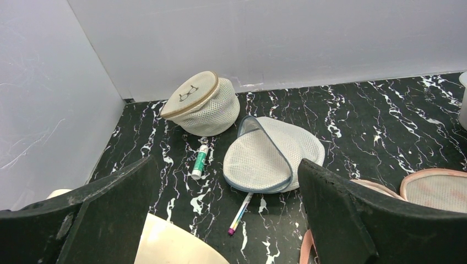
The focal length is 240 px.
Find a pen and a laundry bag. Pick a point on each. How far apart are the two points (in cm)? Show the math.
Pen: at (234, 225), depth ≈ 40.9 cm
Laundry bag: at (201, 107), depth ≈ 52.5 cm
Gap in the image plane ≈ 22.6 cm
Depth gap = 52.5 - 40.9 = 11.6 cm
Straight-line distance = √(gap in the image plane² + depth gap²) = √(22.6² + 11.6²) = 25.4 cm
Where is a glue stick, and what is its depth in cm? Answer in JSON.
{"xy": [203, 150], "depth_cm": 53.0}
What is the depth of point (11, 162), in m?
0.404
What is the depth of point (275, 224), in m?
0.411
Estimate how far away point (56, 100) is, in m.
0.503
